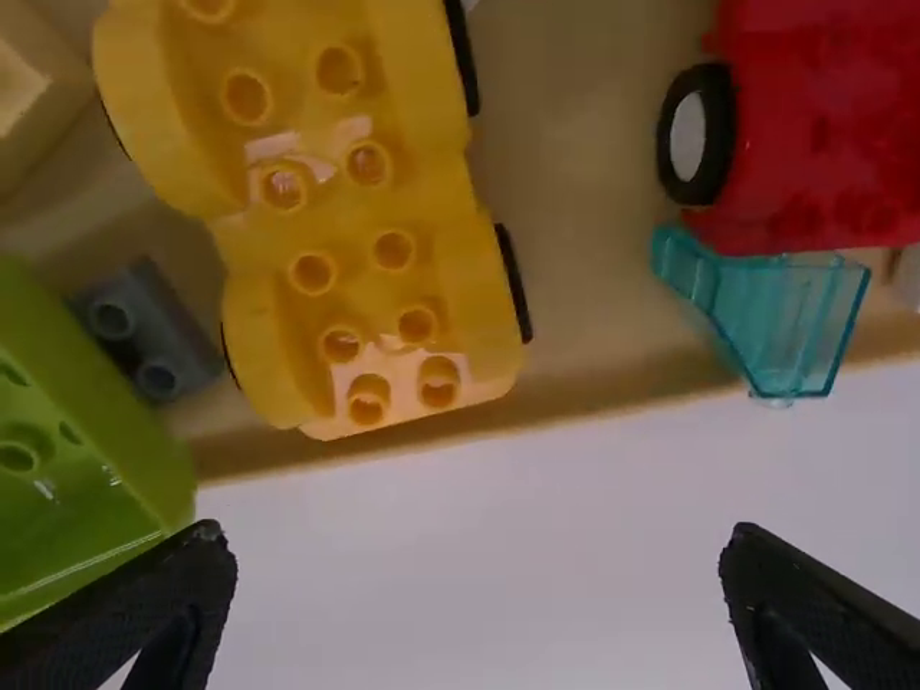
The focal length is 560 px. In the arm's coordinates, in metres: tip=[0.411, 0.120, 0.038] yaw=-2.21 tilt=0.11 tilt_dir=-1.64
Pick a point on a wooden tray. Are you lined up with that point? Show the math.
Wooden tray: pixel (577, 72)
Spot straight below the gripper: (454, 402)
Error right in the picture: about 0.029 m
Error up in the picture: about 0.077 m
Picture right, in the arm's axes = (cos(yaw), sin(yaw)) = (cos(-2.21), sin(-2.21)) = (-0.597, -0.803)
Picture up, in the arm's axes = (-sin(yaw), cos(yaw)) = (0.803, -0.597)
Move = error right * picture right + error up * picture up = 0.029 * (-0.597, -0.803) + 0.077 * (0.803, -0.597) = (0.045, -0.069) m
Target = tip + move = (0.411, 0.120) + (0.045, -0.069) = (0.456, 0.051) m
Length of the move = sqrt(0.045^2 + (-0.069)^2) = 0.082 m
Lined up (within 0.02 m)? 0.082 >= 0.02, so no
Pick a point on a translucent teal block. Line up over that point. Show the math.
Translucent teal block: pixel (778, 312)
Spot straight below the gripper: (454, 402)
Error right in the picture: about 0.067 m
Error up in the picture: about 0.030 m
Picture right, in the arm's axes = (cos(yaw), sin(yaw)) = (cos(-2.21), sin(-2.21)) = (-0.597, -0.803)
Picture up, in the arm's axes = (-sin(yaw), cos(yaw)) = (0.803, -0.597)
Move = error right * picture right + error up * picture up = 0.067 * (-0.597, -0.803) + 0.030 * (0.803, -0.597) = (-0.016, -0.072) m
Target = tip + move = (0.411, 0.120) + (-0.016, -0.072) = (0.395, 0.048) m
Length of the move = sqrt((-0.016)^2 + (-0.072)^2) = 0.074 m
Lined up to begin with (within 0.02 m)? 0.074 >= 0.02, so no
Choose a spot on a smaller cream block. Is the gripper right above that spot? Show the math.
Smaller cream block: pixel (46, 82)
Spot straight below the gripper: (454, 402)
Error right in the picture: about -0.072 m
Error up in the picture: about 0.075 m
Picture right, in the arm's axes = (cos(yaw), sin(yaw)) = (cos(-2.21), sin(-2.21)) = (-0.597, -0.803)
Picture up, in the arm's axes = (-sin(yaw), cos(yaw)) = (0.803, -0.597)
Move = error right * picture right + error up * picture up = -0.072 * (-0.597, -0.803) + 0.075 * (0.803, -0.597) = (0.103, 0.013) m
Target = tip + move = (0.411, 0.120) + (0.103, 0.013) = (0.514, 0.133) m
Length of the move = sqrt(0.103^2 + 0.013^2) = 0.104 m
Lined up (within 0.02 m)? 0.104 >= 0.02, so no
